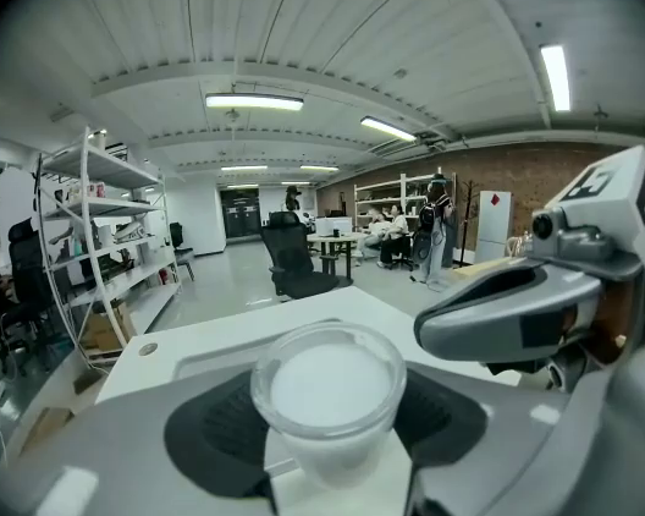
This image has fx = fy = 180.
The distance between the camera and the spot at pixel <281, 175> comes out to 5.02 m.
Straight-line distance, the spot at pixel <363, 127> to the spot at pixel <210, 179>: 4.55 m.
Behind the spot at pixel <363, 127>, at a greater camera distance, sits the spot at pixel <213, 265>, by 0.89 m.
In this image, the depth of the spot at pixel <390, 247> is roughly 3.09 m.
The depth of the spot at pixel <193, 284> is 2.85 m.
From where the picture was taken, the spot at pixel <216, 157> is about 3.96 m away.
